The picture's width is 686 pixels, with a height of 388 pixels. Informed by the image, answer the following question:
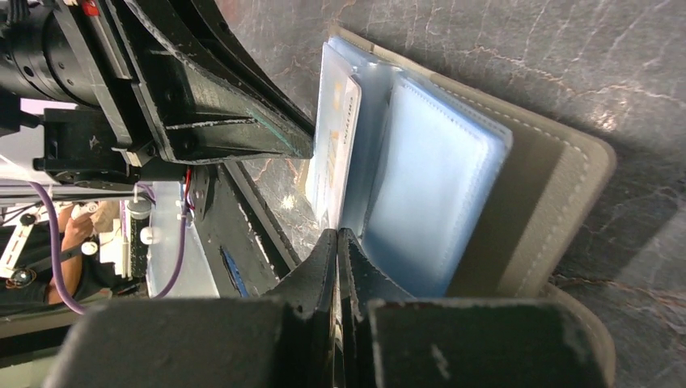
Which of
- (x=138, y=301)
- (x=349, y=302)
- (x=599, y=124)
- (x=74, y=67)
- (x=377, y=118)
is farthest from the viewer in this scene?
(x=74, y=67)

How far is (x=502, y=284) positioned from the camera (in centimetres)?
11.0

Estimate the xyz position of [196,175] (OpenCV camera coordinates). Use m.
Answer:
(-0.174, -0.024, 0.420)

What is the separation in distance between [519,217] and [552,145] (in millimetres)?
22

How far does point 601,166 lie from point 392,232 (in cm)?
6.4

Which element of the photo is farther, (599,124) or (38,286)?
(38,286)

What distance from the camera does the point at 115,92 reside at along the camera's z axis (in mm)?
176

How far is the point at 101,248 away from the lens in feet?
4.14

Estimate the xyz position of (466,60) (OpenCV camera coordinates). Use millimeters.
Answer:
(47, -51, 131)

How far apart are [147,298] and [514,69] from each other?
4.88 inches

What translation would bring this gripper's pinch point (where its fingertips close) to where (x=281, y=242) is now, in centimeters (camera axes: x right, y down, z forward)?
(-4.5, 1.9, 12.2)

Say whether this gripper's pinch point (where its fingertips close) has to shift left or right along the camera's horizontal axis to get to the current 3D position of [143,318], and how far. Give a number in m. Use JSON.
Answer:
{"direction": "left", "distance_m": 0.017}

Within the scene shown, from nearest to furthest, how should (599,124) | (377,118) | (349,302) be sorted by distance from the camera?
(349,302) → (599,124) → (377,118)

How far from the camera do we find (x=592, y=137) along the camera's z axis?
92mm

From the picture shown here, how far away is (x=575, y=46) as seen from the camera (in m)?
0.10

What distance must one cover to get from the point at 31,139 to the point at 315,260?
1.267 feet

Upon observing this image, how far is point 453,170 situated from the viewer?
99 millimetres

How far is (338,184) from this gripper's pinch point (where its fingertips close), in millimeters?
25

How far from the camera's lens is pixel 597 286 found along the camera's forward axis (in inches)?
3.87

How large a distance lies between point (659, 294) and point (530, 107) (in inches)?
2.44

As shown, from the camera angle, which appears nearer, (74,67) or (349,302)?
(349,302)

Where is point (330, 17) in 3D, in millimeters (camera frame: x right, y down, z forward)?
(-6, -104, 203)

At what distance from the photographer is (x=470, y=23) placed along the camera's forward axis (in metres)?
0.13

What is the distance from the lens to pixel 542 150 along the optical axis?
3.91 inches

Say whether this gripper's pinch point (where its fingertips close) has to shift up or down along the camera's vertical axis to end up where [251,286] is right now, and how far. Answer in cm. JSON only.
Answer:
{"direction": "down", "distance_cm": 6.4}

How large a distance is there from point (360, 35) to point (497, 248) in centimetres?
12.9

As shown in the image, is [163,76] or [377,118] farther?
[163,76]
